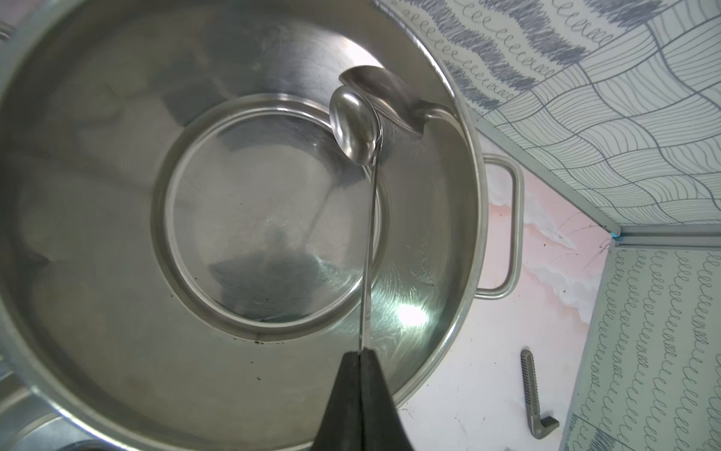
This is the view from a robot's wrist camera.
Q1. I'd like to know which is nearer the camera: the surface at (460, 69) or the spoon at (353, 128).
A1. the spoon at (353, 128)

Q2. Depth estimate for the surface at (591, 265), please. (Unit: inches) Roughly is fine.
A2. 18 in

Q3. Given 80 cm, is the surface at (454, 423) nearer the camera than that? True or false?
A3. true

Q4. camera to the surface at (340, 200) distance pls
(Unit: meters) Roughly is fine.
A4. 0.32 m

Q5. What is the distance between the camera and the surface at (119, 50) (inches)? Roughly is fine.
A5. 6 in

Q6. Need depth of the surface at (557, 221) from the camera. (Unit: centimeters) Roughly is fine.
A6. 43 cm

